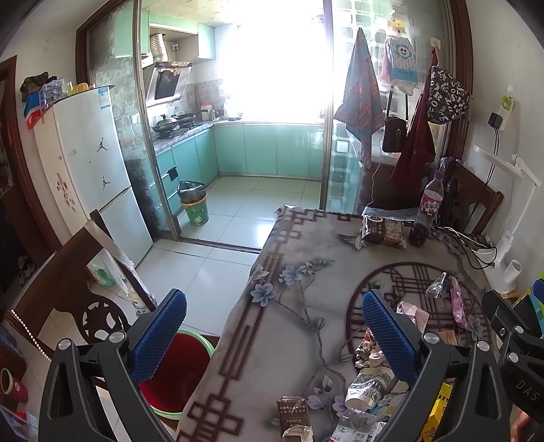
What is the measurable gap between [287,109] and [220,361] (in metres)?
2.946

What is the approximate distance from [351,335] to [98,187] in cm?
161.3

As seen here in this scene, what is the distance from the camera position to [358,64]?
761mm

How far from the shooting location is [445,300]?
0.404 meters

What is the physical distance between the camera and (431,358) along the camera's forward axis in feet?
0.160

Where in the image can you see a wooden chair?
(62,294)

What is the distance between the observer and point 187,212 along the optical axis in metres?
1.945

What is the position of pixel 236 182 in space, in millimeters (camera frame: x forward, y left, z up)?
(2777, 466, 500)

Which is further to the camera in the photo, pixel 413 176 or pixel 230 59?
pixel 230 59

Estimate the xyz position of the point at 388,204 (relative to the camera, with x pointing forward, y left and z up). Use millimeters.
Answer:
(1119, -664, 98)

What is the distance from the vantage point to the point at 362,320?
40.5 centimetres

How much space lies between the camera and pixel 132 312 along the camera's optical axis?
1.206m

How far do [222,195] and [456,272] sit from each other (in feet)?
7.745

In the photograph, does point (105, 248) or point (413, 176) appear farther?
point (413, 176)

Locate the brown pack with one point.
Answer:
[292, 421]

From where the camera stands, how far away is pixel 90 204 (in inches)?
42.46

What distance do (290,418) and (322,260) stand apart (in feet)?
1.309

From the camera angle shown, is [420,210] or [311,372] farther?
[420,210]

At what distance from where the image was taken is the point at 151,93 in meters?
1.818
